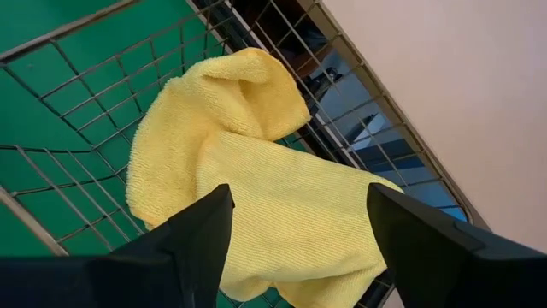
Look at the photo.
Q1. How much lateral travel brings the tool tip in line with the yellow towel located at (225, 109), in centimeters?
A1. 5.0 centimeters left or so.

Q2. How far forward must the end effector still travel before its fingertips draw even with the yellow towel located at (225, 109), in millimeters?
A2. Around 133 millimeters forward.

